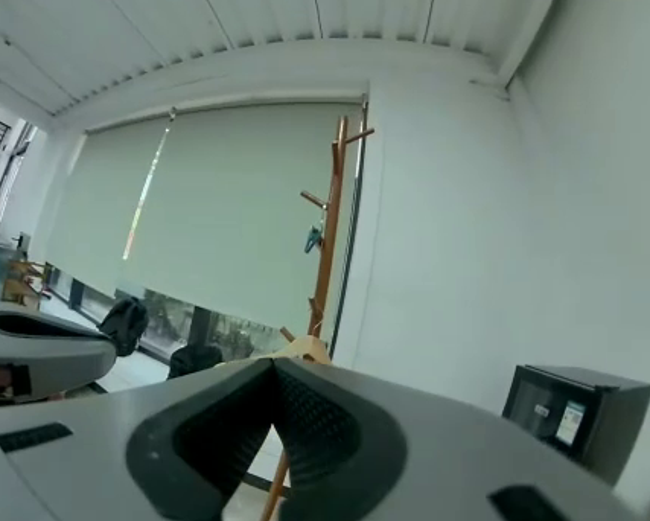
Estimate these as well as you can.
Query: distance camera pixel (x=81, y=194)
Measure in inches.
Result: 66.3
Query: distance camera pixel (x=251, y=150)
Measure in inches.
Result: 60.7
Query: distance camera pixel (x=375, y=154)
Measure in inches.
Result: 49.7
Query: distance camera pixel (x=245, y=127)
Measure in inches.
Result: 62.2
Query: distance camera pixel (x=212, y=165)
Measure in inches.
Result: 61.2
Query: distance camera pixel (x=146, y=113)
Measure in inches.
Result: 65.3
